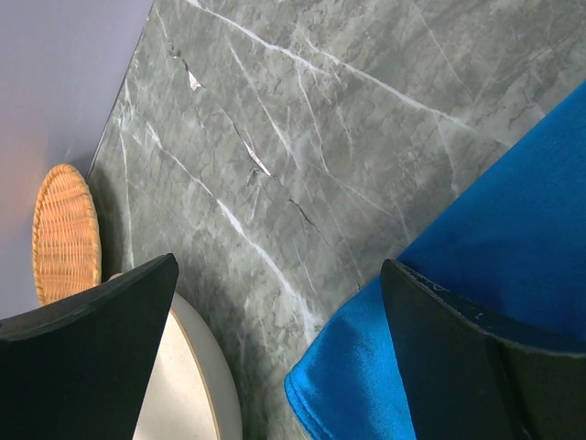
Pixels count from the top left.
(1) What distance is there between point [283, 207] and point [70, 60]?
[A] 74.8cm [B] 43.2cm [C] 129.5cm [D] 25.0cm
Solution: D
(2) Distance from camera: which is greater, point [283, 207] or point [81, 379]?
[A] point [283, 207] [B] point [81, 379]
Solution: A
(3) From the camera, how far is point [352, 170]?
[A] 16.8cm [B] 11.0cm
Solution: A
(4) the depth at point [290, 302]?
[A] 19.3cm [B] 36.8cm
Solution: A
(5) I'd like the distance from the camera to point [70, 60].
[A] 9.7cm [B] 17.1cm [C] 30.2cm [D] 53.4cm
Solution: C
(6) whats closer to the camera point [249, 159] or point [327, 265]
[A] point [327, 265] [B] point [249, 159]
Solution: A
